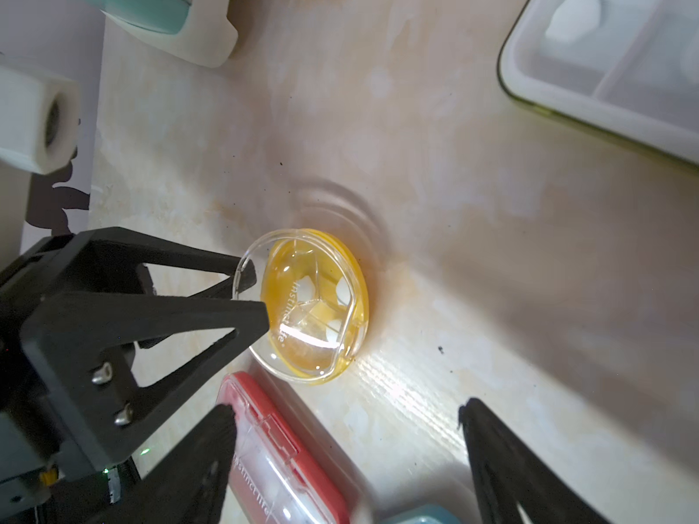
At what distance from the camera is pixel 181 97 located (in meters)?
0.271

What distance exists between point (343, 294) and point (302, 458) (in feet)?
0.307

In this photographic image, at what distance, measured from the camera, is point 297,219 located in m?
0.185

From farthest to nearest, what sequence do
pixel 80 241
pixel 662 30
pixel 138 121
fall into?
pixel 138 121 > pixel 80 241 > pixel 662 30

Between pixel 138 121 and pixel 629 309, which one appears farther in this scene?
pixel 138 121

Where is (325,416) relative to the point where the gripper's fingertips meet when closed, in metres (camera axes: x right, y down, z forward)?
(-0.015, 0.037, 0.080)

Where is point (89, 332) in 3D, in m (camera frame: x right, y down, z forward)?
(-0.091, 0.023, 0.104)

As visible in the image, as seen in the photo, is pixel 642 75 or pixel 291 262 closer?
pixel 642 75

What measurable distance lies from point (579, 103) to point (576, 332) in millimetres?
75

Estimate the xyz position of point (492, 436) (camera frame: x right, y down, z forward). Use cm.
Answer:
(4.1, 4.6, 8.4)

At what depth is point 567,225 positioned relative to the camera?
105 mm

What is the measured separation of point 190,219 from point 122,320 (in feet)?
0.574

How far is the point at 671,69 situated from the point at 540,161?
0.039m

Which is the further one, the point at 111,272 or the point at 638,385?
the point at 111,272

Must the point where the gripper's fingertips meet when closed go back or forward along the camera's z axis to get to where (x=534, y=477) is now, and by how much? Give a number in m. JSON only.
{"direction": "back", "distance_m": 0.029}

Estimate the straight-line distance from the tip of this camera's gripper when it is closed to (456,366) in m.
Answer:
0.057

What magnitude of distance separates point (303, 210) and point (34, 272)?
12.4 centimetres

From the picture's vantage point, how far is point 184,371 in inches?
5.36

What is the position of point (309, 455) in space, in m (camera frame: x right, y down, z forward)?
(-0.024, 0.106, 0.176)

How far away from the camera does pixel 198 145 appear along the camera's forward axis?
0.254 meters

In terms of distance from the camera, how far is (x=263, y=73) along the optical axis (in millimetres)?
200

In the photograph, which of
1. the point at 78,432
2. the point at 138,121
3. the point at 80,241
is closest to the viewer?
the point at 78,432

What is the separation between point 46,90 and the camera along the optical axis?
0.098 metres

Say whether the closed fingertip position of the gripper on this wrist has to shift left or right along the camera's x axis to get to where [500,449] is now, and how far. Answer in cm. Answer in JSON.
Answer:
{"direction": "right", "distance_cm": 4.0}

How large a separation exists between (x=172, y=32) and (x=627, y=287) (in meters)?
0.266

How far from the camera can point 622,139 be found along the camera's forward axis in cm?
9.5

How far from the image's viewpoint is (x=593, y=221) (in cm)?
10.0
